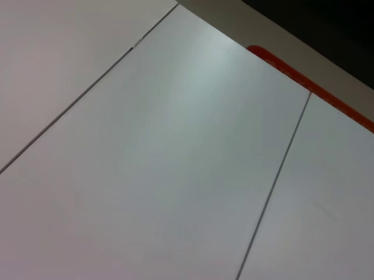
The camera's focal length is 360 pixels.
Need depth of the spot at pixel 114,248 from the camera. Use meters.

0.532 meters

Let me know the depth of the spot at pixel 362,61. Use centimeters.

215.6 centimeters

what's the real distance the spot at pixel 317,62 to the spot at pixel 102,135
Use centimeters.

190.6 centimeters

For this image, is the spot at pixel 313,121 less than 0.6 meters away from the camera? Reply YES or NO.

NO

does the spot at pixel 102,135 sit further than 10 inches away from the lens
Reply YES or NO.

YES

